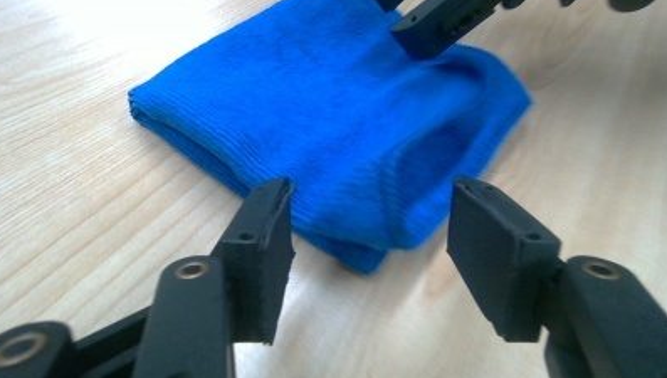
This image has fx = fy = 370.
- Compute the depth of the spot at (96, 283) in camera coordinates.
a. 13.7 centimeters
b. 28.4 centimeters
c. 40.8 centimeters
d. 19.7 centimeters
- a
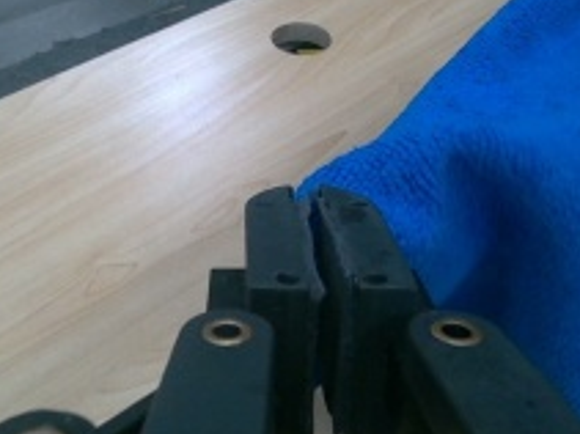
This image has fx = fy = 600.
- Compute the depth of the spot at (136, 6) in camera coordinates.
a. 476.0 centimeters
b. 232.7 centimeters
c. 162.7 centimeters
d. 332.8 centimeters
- c
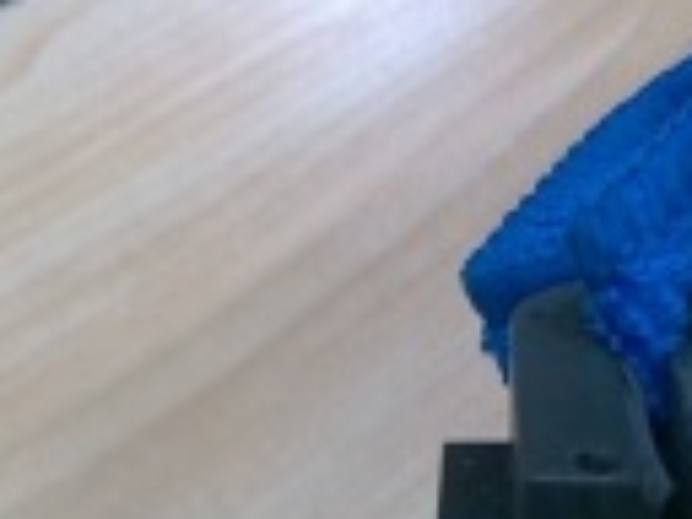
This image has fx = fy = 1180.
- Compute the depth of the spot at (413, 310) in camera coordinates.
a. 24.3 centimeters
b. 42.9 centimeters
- a
